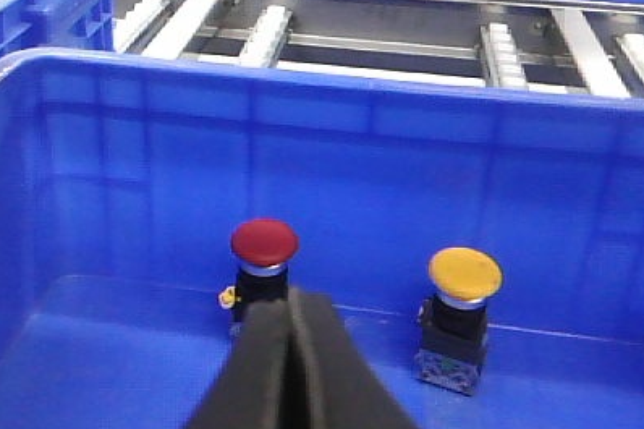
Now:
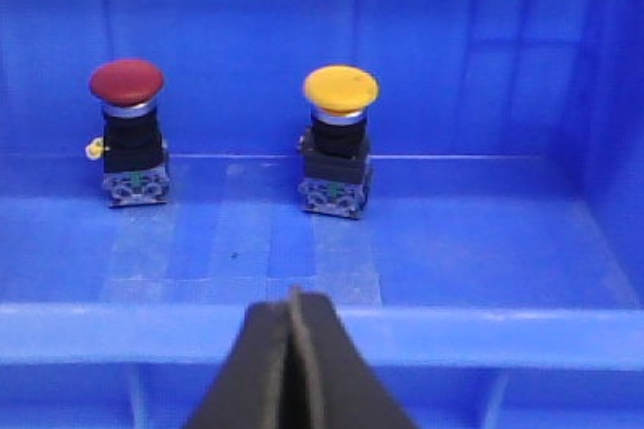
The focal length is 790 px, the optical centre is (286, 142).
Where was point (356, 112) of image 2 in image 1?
[479, 299]
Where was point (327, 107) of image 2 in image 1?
[451, 291]
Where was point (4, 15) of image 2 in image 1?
[159, 164]
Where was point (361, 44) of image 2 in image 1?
[487, 223]
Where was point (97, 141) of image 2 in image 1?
[230, 290]
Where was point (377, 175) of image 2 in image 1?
[491, 350]
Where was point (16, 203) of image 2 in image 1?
[151, 335]
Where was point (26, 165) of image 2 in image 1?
[160, 295]
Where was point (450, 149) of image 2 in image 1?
[565, 327]
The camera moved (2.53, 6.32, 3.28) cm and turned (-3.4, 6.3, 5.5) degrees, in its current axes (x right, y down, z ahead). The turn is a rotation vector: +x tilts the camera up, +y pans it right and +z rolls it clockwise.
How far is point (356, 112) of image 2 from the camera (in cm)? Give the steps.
Match in image 1: (479, 299)
Lens distortion: small
Without the rotation = (479, 299) rotated by (3.4, -6.3, -5.5) degrees = (399, 234)
Parallax in y = 234 - 112 = 122 px
Pixels from centre = 234 - 142 = 92 px
Depth = (focal length × move down - pixels from centre × move ahead) / parallax = (790 × 6.32 - 92 × 3.28) / 122 = (4992.8 - 301.76) / 122 = 4691.04 / 122 = 38.5 cm
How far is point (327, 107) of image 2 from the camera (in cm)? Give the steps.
Match in image 1: (451, 291)
Lens distortion: small
Without the rotation = (451, 291) rotated by (3.4, -6.3, -5.5) degrees = (372, 229)
Parallax in y = 229 - 107 = 122 px
Pixels from centre = 229 - 142 = 87 px
Depth = (focal length × move down - pixels from centre × move ahead) / parallax = (790 × 6.32 - 87 × 3.28) / 122 = (4992.8 - 285.36) / 122 = 4707.44 / 122 = 38.6 cm
